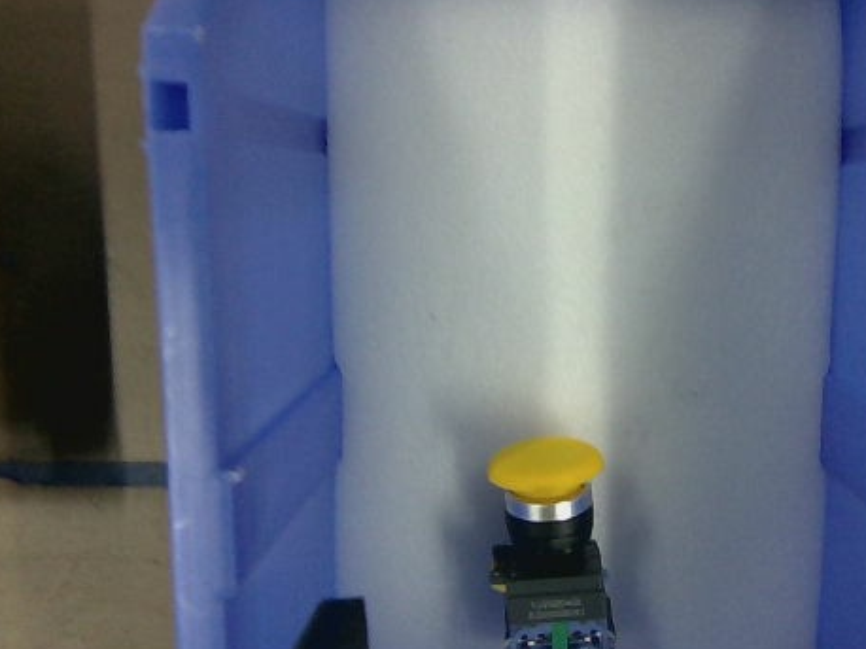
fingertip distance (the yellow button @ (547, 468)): 131 millimeters
